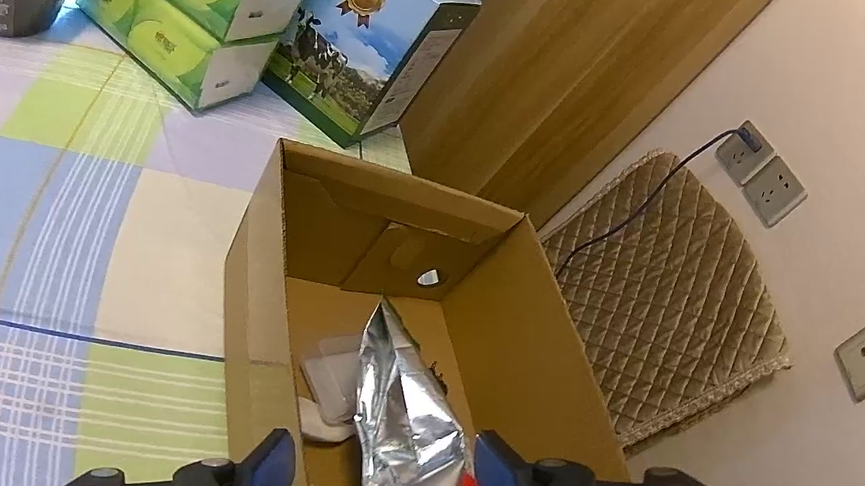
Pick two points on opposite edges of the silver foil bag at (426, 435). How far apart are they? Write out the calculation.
True span ≈ 6.1 cm
Opposite edges: (360, 443), (464, 431)
Span in the image = √((464 - 360)² + (443 - 431)²) = 105 px
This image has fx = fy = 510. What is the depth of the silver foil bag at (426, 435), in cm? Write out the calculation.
Depth = focal length × true span / span in the image = 510 × 6.1 / 105 = 29.6 cm
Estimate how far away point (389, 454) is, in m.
0.277
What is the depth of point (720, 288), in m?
0.614
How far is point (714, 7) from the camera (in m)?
0.578
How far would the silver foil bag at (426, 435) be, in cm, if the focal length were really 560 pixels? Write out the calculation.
Depth = focal length × true span / span in the image = 560 × 6.1 / 105 = 32.5 cm
